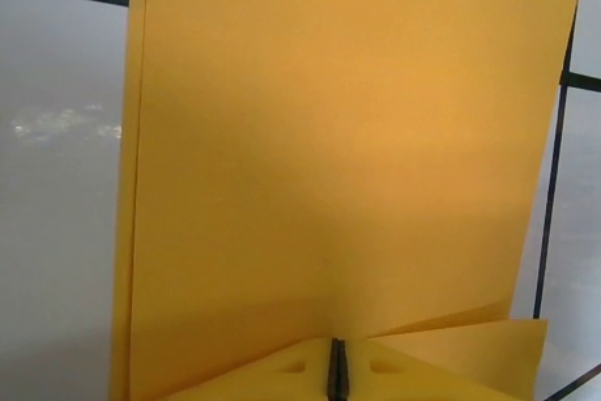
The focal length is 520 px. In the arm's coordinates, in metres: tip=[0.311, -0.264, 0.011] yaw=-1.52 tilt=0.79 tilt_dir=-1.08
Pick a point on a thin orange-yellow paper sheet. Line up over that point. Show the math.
Thin orange-yellow paper sheet: pixel (349, 21)
Spot straight below the gripper: (327, 356)
Error right in the picture ≈ 0.003 m
Error up in the picture ≈ 0.061 m
Picture right, in the arm's axes = (cos(yaw), sin(yaw)) = (cos(-1.52), sin(-1.52)) = (0.051, -0.999)
Picture up, in the arm's axes = (-sin(yaw), cos(yaw)) = (0.999, 0.051)
Move = error right * picture right + error up * picture up = 0.003 * (0.051, -0.999) + 0.061 * (0.999, 0.051) = (0.061, 0.000) m
Goal = tip + move = (0.311, -0.264) + (0.061, 0.000) = (0.372, -0.264) m
Distance to move = sqrt(0.061^2 + 0.000^2) = 0.061 m
Lined up before moving (within 0.02 m)? 0.061 >= 0.02, so no
